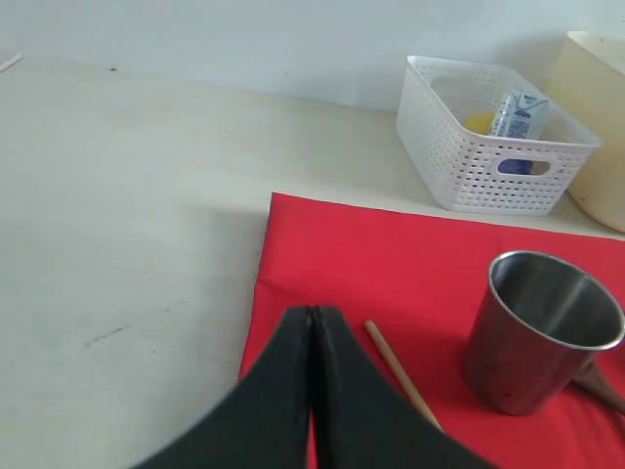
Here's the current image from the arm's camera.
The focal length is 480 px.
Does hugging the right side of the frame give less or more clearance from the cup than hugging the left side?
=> less
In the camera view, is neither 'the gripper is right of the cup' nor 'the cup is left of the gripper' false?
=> no
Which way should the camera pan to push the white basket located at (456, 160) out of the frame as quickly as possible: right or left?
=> left
